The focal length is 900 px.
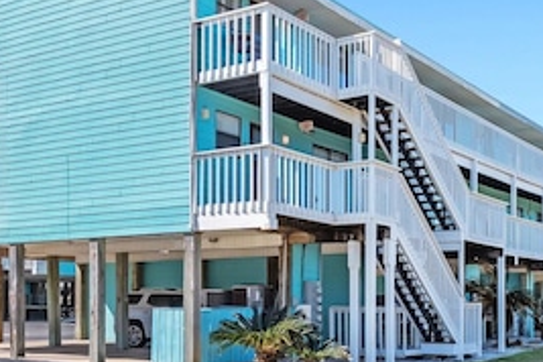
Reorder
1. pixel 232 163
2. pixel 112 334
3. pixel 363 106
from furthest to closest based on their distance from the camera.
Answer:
pixel 112 334 → pixel 363 106 → pixel 232 163

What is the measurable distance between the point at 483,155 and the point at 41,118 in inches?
521

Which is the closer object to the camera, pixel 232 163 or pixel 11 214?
pixel 232 163

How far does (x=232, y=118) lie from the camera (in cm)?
1997

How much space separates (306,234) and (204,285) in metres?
5.74

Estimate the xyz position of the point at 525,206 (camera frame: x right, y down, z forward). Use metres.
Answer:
(10.47, 1.05, 37.28)

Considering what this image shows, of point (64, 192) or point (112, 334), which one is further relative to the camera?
point (112, 334)

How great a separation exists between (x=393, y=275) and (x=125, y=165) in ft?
19.4

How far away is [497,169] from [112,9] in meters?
14.2

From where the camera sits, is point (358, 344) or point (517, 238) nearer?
point (358, 344)

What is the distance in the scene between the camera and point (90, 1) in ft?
64.3

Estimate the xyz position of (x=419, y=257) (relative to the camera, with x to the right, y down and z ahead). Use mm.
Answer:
(3104, 1595, 18906)

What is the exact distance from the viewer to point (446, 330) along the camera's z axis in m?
20.8

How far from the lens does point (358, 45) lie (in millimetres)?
19152

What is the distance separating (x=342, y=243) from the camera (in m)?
20.2

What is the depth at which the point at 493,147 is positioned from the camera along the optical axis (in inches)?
1094

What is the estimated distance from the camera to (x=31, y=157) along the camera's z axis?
20.4m

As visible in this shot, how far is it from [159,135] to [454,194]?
7291 millimetres

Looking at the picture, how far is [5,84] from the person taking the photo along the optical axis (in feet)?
69.3

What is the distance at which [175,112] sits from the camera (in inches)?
703

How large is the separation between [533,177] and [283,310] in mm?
16841

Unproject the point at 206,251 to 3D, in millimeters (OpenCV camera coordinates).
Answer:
(-1647, 1775, 22867)

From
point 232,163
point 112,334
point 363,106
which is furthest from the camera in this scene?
point 112,334
